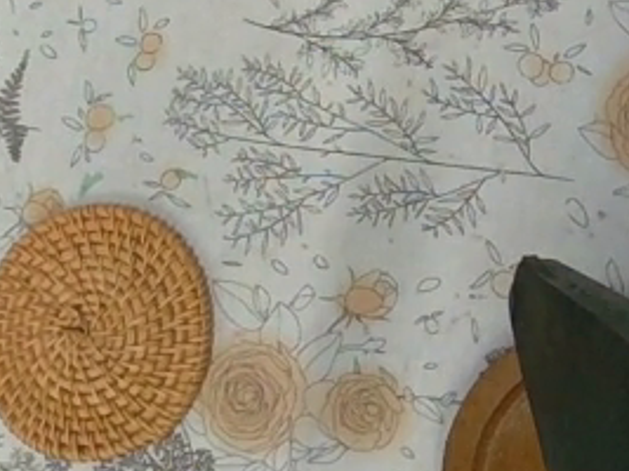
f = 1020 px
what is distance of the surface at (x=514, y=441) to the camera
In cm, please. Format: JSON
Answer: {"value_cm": 33.4}
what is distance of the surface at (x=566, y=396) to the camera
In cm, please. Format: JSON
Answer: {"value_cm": 13.2}
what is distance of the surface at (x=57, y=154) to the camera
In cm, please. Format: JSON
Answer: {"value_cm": 41.1}
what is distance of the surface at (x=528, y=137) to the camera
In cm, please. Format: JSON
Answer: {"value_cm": 35.7}
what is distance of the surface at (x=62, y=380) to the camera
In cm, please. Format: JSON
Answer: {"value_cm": 38.7}
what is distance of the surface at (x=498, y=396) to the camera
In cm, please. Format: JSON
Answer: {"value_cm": 33.7}
